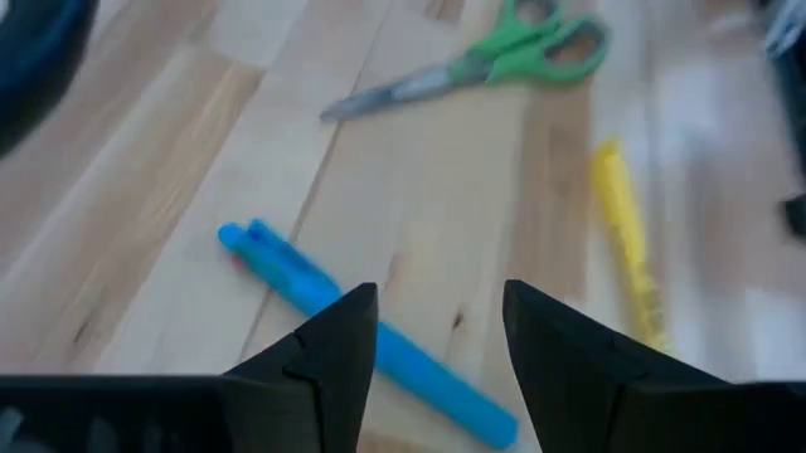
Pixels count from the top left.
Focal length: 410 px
1. Ignoring horizontal offset, is the blue pen at (270, 256) down or up from the yellow highlighter at (611, 175) in the frame?
[A] up [B] down
[B] down
2. If the blue pen at (270, 256) stays put, which way does the yellow highlighter at (611, 175) go to reach it, right or left?
[A] right [B] left
[B] left
3. Looking at this image, if the gripper moves 30 cm forward, will the fingertips travel beyond the yellow highlighter at (611, 175)?
[A] No [B] Yes
[B] Yes
4. Would the fingertips go beyond being level with the blue pen at (270, 256) if the gripper moved 2 cm the way it points?
[A] Yes [B] No
[B] No
